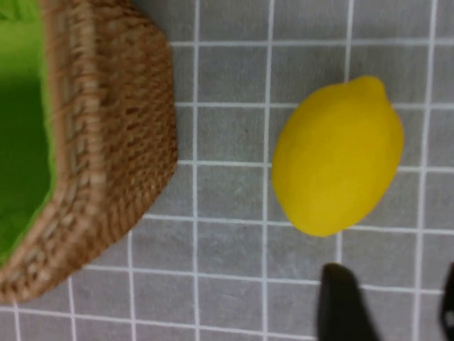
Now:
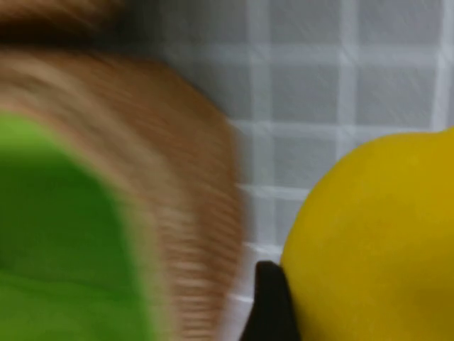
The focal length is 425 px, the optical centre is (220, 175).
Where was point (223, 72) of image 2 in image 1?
out of view
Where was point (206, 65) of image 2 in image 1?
out of view
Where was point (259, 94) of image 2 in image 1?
out of view
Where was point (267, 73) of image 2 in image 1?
out of view
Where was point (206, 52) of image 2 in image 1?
out of view
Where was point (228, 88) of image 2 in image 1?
out of view
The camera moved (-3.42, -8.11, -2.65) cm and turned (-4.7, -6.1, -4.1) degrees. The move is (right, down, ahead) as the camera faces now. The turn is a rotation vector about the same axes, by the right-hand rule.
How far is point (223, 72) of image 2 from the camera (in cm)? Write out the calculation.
Match in image 1: out of view, so can't triangulate
Depth by eye ≈ 26.0 cm
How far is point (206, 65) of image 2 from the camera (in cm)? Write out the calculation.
Match in image 1: out of view, so can't triangulate
Depth by eye ≈ 26.1 cm
